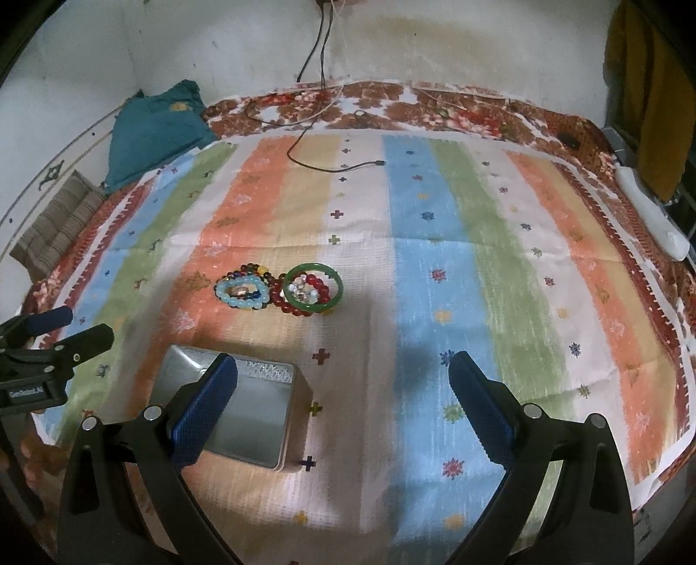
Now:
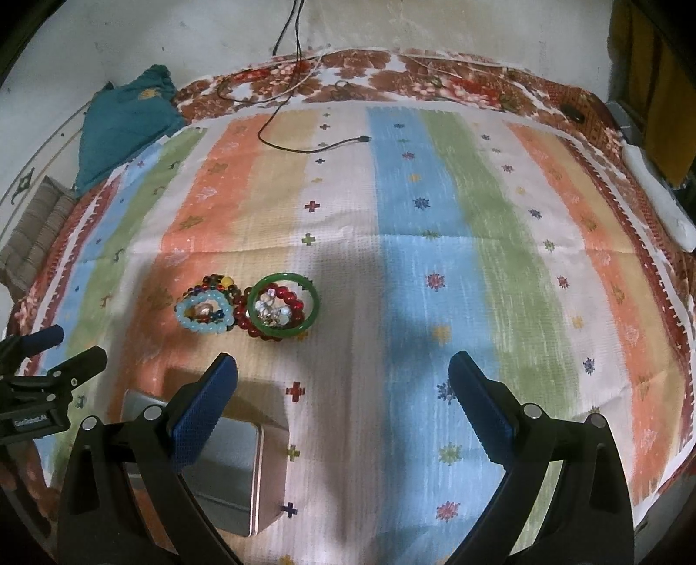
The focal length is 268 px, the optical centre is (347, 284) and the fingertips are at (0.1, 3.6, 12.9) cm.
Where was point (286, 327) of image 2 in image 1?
[315, 306]
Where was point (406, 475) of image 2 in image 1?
[414, 430]
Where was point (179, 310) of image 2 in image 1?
[219, 289]
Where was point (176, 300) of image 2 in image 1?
[215, 282]
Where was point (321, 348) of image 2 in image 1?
[344, 322]
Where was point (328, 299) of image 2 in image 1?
[350, 286]
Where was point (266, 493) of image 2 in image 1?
[291, 443]
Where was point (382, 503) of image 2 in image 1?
[394, 457]
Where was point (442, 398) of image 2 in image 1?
[444, 365]
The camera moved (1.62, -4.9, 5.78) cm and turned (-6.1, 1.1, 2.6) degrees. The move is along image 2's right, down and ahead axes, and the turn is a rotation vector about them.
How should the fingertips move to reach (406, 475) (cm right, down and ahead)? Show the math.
Match in image 1: (414, 430)
Lens distortion: too large to triangulate
Depth ≈ 17.9 cm
Right of the camera ≈ 4.9 cm
Down from the camera ≈ 16.0 cm
Offset = (right, down, depth) - fingertips = (4.9, 16.0, 17.9) - (0.1, 3.6, 12.9) = (4.8, 12.4, 5.0) cm
If I closed now, would that point be between the fingertips? no
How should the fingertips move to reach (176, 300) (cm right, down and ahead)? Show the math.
Match in image 1: (215, 282)
Lens distortion: large, but it mostly cancels out here
Without the rotation = (215, 282) rotated by (6.1, -1.1, -2.6) degrees = (207, 259)
Parallax in y = 259 - 300 = -41 px
Pixels from centre = 259 - 284 = -25 px
Depth = (focal length × move down - pixels from centre × move ahead) / parallax = (268 × (-4.9) - (-25) × 5.78) / (-41) = (-1313.2 - (-144.5)) / (-41) = -1168.7 / (-41) = 28.5 cm
Right of the camera ≈ -21.2 cm
Down from the camera ≈ 2.0 cm
Offset = (right, down, depth) - fingertips = (-21.2, 2.0, 28.5) - (0.1, 3.6, 12.9) = (-21.3, -1.6, 15.6) cm
If I closed now, would that point be between the fingertips? no
